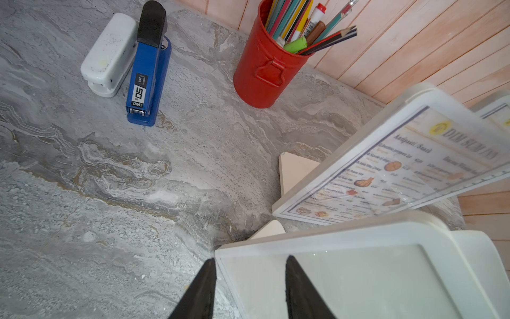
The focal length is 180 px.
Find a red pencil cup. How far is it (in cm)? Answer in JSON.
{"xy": [268, 67], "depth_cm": 24.5}
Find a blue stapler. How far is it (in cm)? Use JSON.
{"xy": [154, 47], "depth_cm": 22.8}
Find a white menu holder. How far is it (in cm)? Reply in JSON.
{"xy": [388, 266], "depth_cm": 9.1}
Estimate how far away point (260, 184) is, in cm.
28.5
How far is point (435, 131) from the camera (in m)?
0.144
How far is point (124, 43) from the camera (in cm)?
22.5
